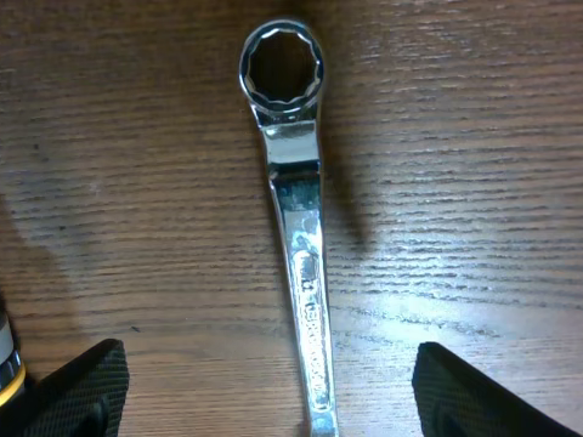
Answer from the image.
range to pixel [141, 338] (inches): 4.9
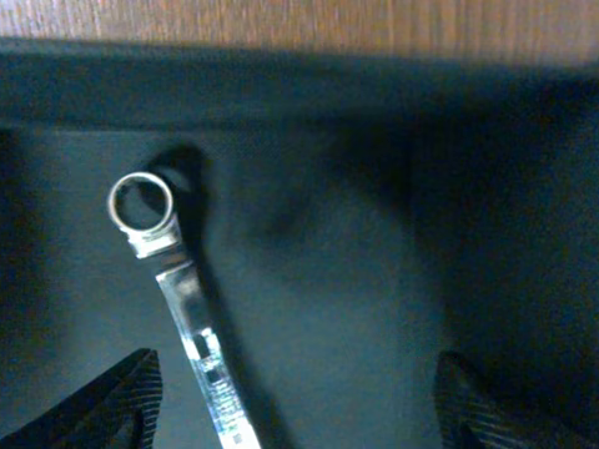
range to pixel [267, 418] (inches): 5.4
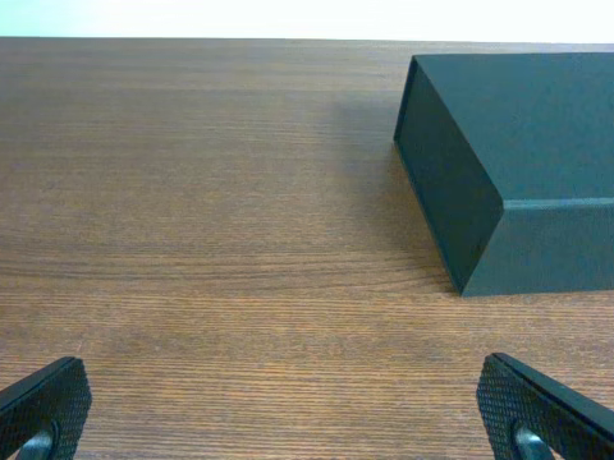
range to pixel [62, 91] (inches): 17.6
